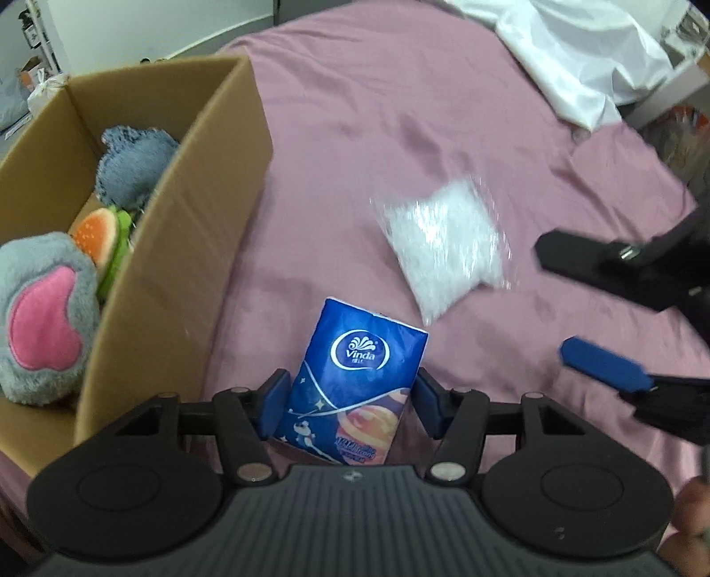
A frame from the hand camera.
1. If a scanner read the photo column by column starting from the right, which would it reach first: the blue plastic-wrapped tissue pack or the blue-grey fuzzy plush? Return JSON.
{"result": "the blue plastic-wrapped tissue pack"}
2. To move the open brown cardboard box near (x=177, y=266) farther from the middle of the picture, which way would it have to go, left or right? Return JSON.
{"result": "left"}
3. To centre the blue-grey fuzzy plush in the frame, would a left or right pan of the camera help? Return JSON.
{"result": "left"}
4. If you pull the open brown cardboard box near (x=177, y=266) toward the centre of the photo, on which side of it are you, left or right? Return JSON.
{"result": "right"}
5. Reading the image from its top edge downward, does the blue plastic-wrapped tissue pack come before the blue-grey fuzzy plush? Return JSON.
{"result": "no"}
